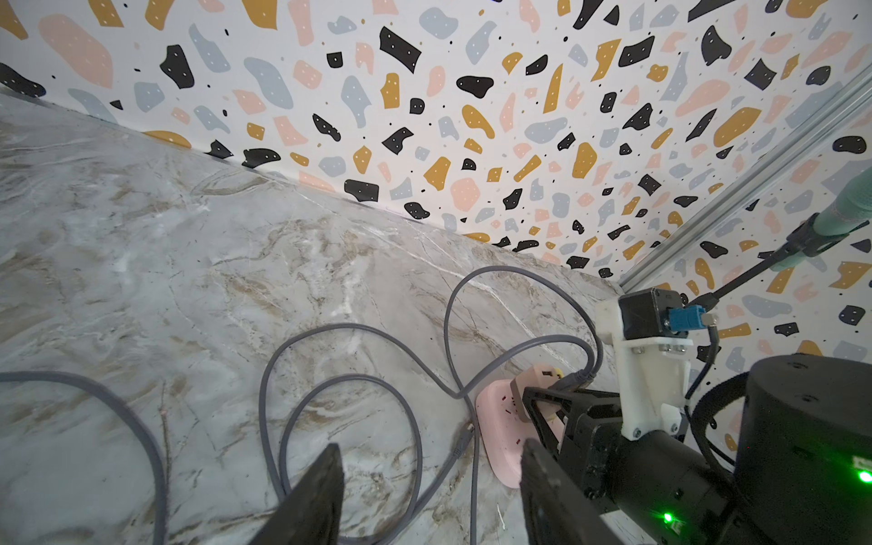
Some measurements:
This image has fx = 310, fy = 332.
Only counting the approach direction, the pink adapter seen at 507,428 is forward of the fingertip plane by 5.9 in.
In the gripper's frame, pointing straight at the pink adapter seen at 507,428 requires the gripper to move down.
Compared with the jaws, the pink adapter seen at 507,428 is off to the right.
